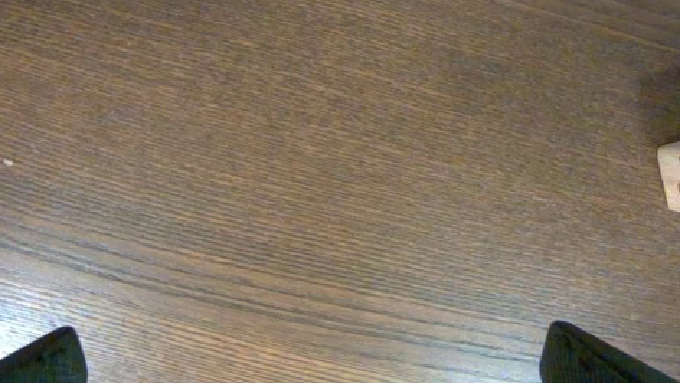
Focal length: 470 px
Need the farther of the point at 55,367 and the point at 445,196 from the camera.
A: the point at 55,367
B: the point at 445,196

B

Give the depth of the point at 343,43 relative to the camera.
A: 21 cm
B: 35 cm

A

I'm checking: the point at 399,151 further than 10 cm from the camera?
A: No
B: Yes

B

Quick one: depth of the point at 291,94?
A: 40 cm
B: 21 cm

B

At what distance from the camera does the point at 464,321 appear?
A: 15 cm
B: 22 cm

B

